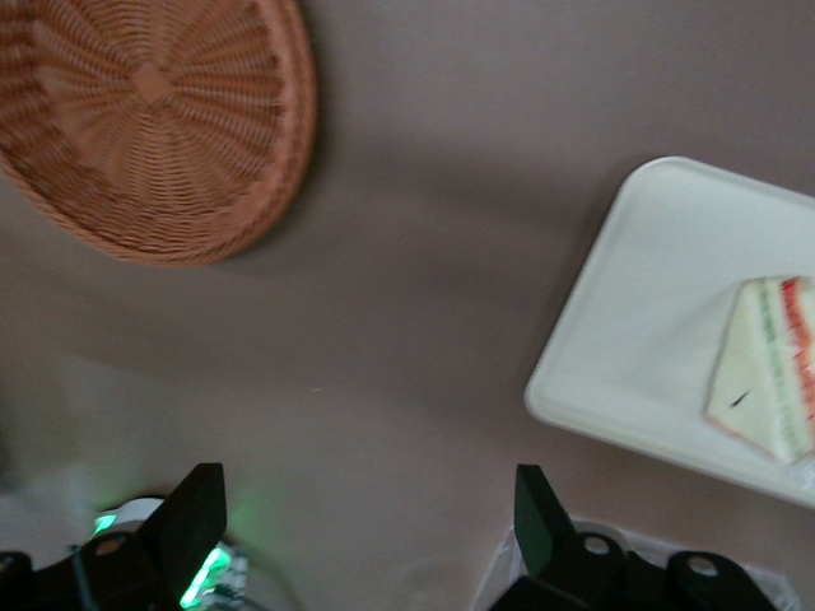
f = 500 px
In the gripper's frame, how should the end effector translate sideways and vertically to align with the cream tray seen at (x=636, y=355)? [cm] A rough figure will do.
right 22 centimetres and down 4 centimetres
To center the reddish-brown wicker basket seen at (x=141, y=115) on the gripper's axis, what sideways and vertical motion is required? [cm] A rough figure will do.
left 22 centimetres and up 18 centimetres
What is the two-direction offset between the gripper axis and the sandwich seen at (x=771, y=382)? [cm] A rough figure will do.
right 34 centimetres and down 6 centimetres
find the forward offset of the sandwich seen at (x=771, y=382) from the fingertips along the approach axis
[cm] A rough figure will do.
approx. 27 centimetres
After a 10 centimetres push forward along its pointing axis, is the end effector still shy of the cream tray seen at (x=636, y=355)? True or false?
true
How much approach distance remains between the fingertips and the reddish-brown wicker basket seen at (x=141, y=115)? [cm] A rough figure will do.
approx. 29 centimetres
